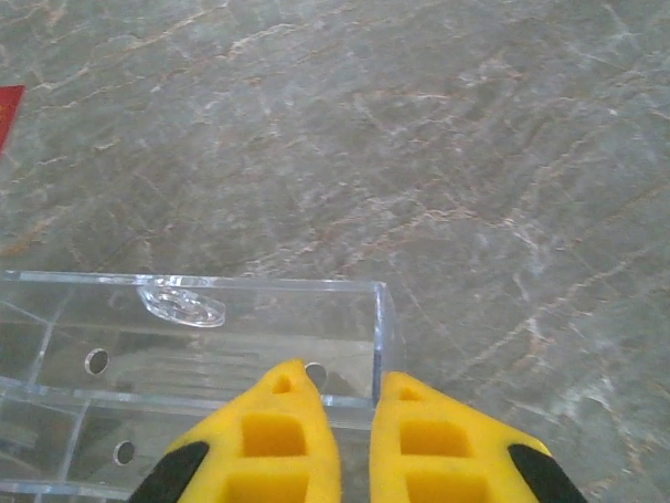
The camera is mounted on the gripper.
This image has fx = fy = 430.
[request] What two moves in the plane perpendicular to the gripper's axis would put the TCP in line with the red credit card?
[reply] 21.1 centimetres to the left and 2.9 centimetres up to line up with the red credit card.
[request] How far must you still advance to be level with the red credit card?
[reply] Around 19.6 centimetres to go.
